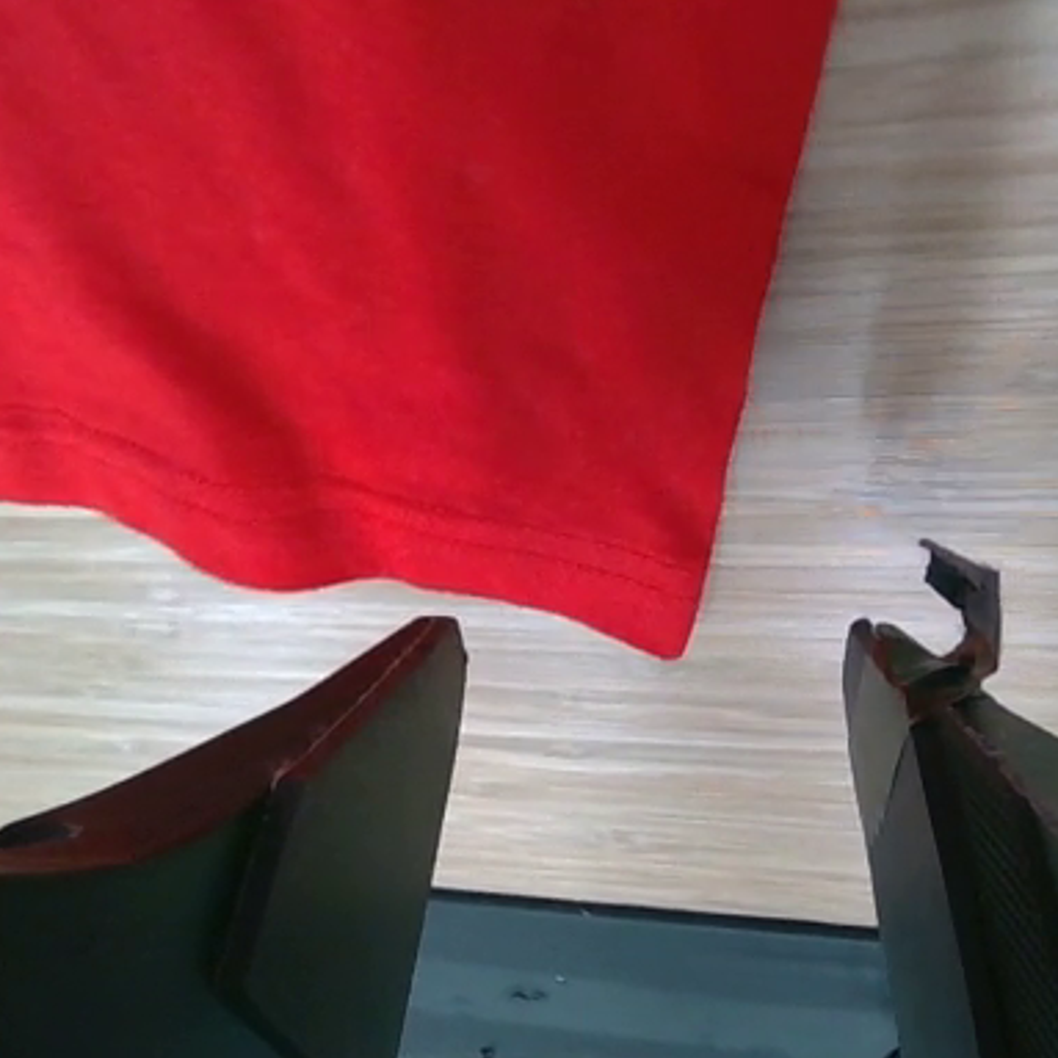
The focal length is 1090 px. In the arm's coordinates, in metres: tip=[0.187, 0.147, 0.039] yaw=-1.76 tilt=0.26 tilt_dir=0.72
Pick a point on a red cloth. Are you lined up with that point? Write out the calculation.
Red cloth: pixel (299, 214)
Going straight down, the gripper lands at: (691, 507)
Error right in the image ≈ -0.056 m
Error up in the image ≈ 0.045 m
Image right, in the arm's axes = (cos(yaw), sin(yaw)) = (cos(-1.76), sin(-1.76)) = (-0.188, -0.982)
Image up, in the arm's axes = (-sin(yaw), cos(yaw)) = (0.982, -0.188)
Move = error right × image right + error up × image up = -0.056 × (-0.188, -0.982) + 0.045 × (0.982, -0.188) = (0.055, 0.047) m
New position = tip + move = (0.187, 0.147) + (0.055, 0.047) = (0.242, 0.194) m
Length of the move = √(0.055² + 0.047²) = 0.072 m
Lined up (within 0.02 m)? 0.072 ≥ 0.02, so no
